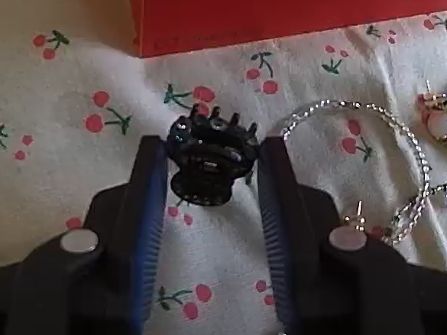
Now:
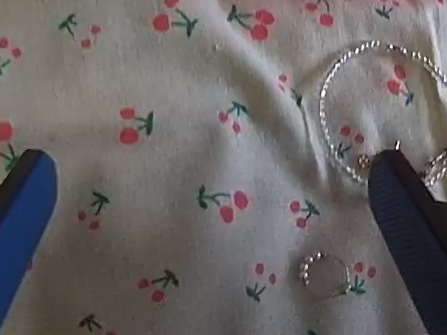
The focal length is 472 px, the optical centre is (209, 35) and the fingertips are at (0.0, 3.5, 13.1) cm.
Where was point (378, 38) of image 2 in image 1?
[328, 96]
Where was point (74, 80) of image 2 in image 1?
[14, 195]
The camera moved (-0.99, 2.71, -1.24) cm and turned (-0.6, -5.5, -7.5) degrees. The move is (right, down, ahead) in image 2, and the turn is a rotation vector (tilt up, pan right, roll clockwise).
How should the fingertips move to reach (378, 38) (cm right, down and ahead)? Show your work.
Match in image 1: (328, 96)
Lens distortion: small
With the camera's turn undone = (328, 96) rotated by (0.6, 5.5, 7.5) degrees = (368, 111)
Disparity in y = 111 − 38 = 73 px
Pixels from centre = 111 − 35 = 76 px
Depth = (focal length × move down − pixels from centre × move ahead) ÷ disparity = (472 × 2.71 − 76 × (-1.24)) ÷ 73 = (1279.12 − (-94.24)) ÷ 73 = 1373.36 ÷ 73 = 18.8 cm
Right of the camera ≈ 7.0 cm
Down from the camera ≈ 0.1 cm
Offset = (right, down, depth) − fingertips = (7.0, 0.1, 18.8) − (0.0, 3.5, 13.1) = (7.0, -3.4, 5.7) cm
Between the fingers? no
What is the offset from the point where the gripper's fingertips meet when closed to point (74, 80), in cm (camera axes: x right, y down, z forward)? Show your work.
Match in image 1: (14, 195)
Lens distortion: too large to triangulate
Depth ≈ 15.7 cm
Right of the camera ≈ -4.6 cm
Down from the camera ≈ 1.6 cm
Offset = (right, down, depth) − fingertips = (-4.6, 1.6, 15.7) − (0.0, 3.5, 13.1) = (-4.6, -1.9, 2.6) cm
Between the fingers? no
